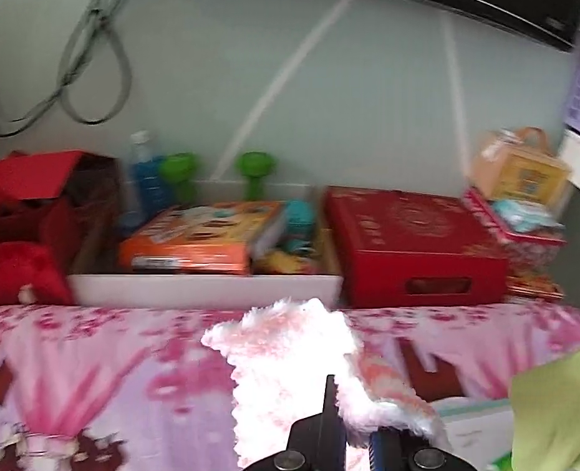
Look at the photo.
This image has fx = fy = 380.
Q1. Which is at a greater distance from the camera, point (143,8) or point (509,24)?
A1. Point (143,8)

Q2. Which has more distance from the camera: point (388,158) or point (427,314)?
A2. Point (388,158)

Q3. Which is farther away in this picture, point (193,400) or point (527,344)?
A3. Point (527,344)

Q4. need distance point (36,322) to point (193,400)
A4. 0.272 meters

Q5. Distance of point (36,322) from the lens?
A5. 0.453 meters

